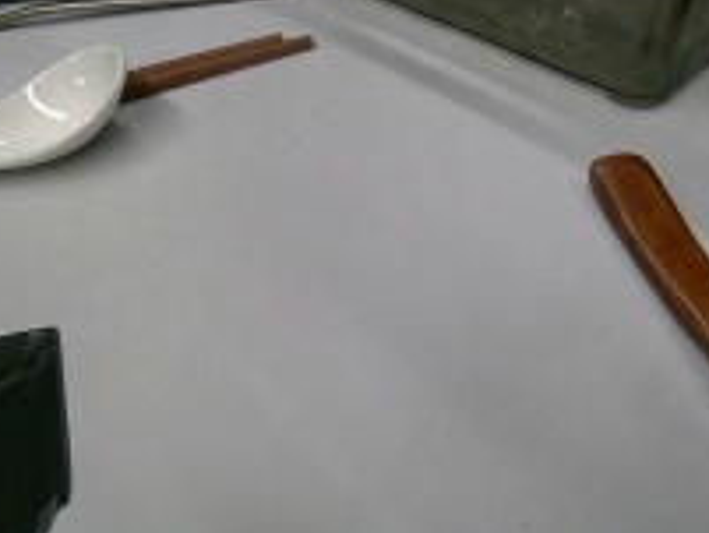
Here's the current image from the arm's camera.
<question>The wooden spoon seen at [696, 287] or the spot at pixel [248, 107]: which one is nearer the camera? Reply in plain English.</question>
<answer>Of the wooden spoon seen at [696, 287] and the spot at pixel [248, 107], the lower depth value goes to the wooden spoon seen at [696, 287].</answer>
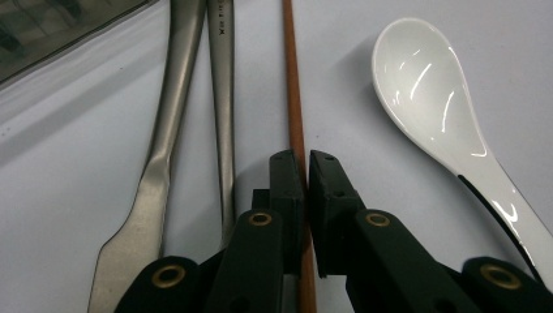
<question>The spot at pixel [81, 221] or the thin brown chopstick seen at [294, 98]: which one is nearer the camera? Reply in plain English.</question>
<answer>Of the spot at pixel [81, 221] and the thin brown chopstick seen at [294, 98], the lower depth value goes to the spot at pixel [81, 221].</answer>
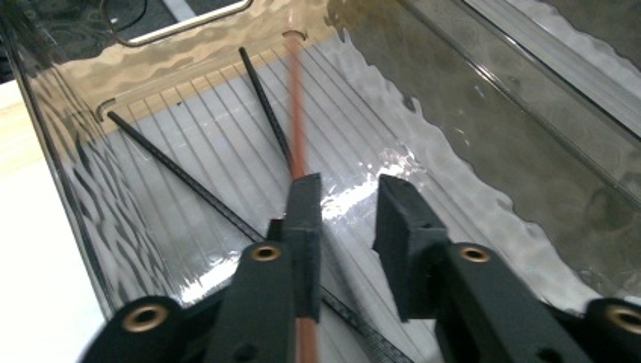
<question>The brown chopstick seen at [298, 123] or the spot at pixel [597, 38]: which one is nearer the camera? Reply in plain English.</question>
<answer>Of the brown chopstick seen at [298, 123] and the spot at pixel [597, 38], the lower depth value goes to the brown chopstick seen at [298, 123].</answer>
